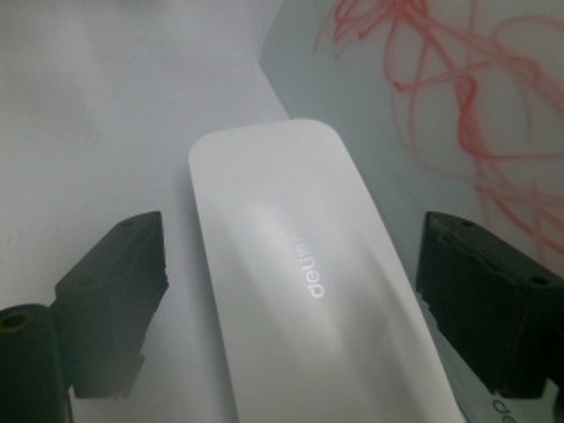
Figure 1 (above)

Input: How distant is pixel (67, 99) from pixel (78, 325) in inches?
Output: 6.2 inches
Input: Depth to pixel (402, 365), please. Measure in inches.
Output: 4.4 inches
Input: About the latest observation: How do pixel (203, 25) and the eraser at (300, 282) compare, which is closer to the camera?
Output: the eraser at (300, 282)
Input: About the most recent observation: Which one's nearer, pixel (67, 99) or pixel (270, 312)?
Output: pixel (270, 312)
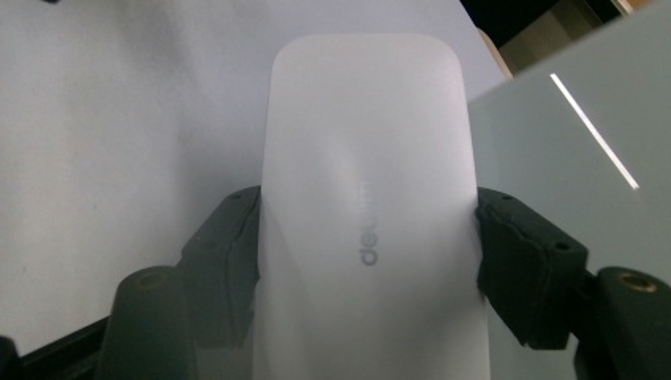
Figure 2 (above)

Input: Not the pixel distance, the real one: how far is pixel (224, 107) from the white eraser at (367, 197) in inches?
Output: 4.6 inches
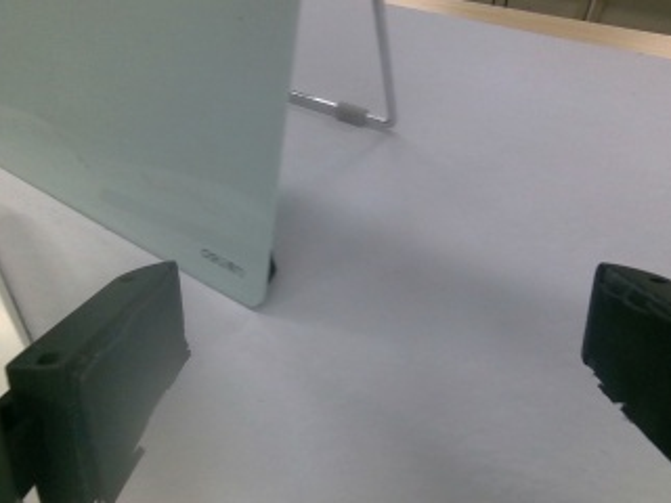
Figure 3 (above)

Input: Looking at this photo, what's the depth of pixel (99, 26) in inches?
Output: 6.8 inches
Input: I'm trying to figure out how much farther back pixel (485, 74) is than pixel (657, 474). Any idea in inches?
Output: 6.9 inches
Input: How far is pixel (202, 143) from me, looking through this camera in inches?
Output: 6.4 inches
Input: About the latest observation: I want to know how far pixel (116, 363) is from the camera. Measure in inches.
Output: 2.7 inches
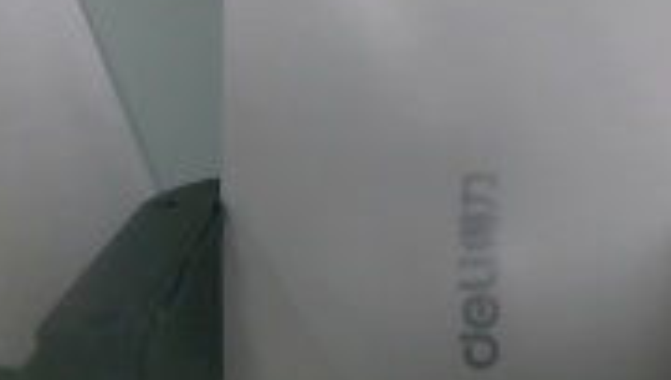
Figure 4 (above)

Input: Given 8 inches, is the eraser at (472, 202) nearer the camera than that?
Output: yes
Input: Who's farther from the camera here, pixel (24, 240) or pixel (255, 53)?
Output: pixel (24, 240)
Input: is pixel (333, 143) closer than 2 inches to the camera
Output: no
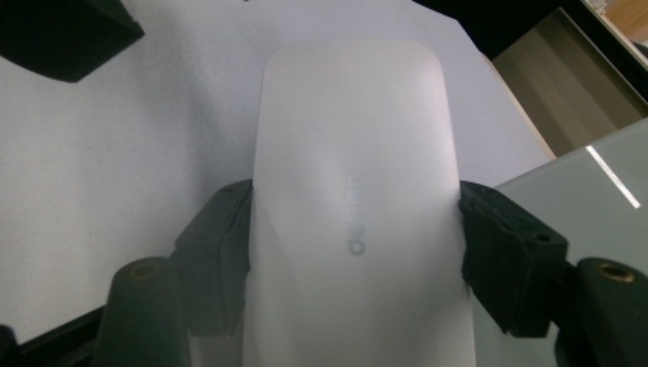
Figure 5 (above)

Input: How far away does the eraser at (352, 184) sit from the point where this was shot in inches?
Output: 3.4 inches
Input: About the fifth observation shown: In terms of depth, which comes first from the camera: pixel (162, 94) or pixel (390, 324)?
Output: pixel (390, 324)
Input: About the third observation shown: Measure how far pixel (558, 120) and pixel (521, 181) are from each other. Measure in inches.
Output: 2.7 inches
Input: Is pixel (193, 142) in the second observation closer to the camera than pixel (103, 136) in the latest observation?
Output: no
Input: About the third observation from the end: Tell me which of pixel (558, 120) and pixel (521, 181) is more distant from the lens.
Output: pixel (558, 120)
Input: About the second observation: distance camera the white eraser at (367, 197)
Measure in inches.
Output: 3.4 inches
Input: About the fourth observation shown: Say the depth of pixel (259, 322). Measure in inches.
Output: 3.3 inches
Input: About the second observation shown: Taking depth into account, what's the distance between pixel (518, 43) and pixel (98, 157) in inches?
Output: 52.3 inches
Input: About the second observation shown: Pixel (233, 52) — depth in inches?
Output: 7.6 inches
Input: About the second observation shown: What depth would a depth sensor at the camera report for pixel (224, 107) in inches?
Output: 6.8 inches
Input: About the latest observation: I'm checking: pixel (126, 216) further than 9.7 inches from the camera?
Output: no
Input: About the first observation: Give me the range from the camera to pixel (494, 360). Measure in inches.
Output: 2.7 inches
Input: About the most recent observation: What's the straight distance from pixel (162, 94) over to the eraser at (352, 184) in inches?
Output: 4.1 inches
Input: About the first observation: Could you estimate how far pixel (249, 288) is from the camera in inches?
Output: 4.6 inches
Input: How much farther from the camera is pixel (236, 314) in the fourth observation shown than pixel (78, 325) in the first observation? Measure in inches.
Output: 0.9 inches
